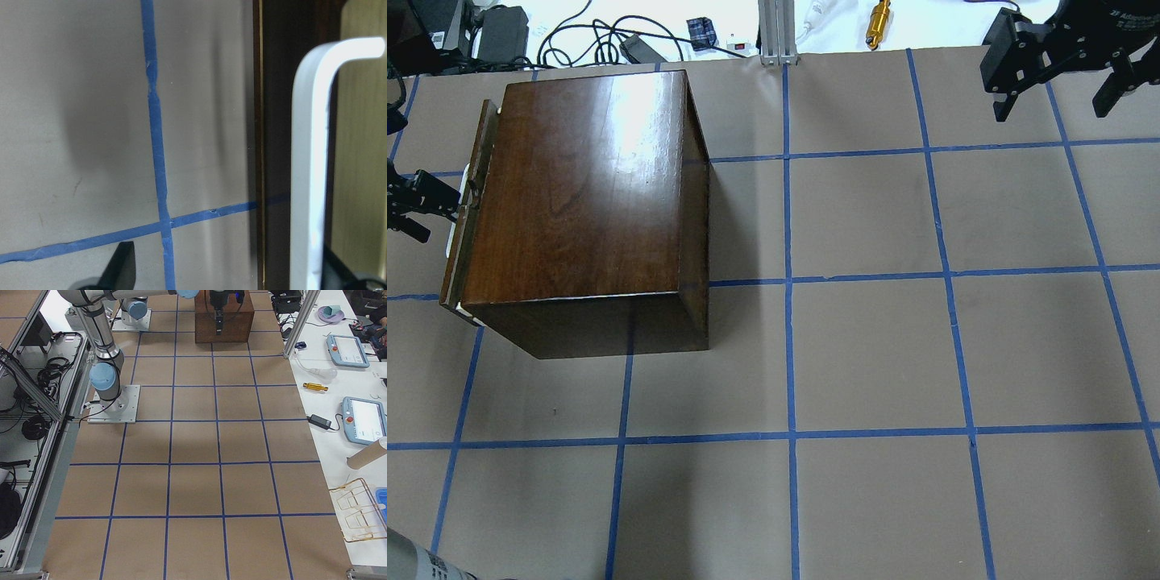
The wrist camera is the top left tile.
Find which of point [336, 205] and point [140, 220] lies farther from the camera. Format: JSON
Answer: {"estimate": "point [140, 220]"}
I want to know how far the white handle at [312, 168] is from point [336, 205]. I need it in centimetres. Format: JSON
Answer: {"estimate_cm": 4.9}
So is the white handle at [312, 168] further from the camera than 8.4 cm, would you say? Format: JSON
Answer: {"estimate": true}
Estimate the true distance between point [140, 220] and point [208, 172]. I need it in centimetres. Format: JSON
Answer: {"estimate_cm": 7.7}
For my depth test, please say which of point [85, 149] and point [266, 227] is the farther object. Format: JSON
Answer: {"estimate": "point [266, 227]"}
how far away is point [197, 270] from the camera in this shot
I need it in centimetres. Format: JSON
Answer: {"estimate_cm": 28.8}
